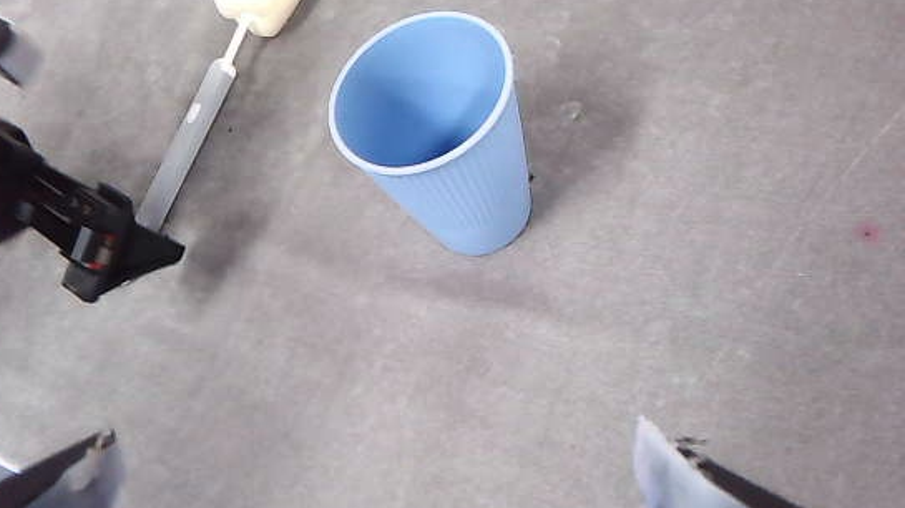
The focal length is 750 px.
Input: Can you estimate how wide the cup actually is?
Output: 8.0 centimetres
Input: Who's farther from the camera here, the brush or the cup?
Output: the brush
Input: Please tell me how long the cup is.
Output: 11.3 centimetres
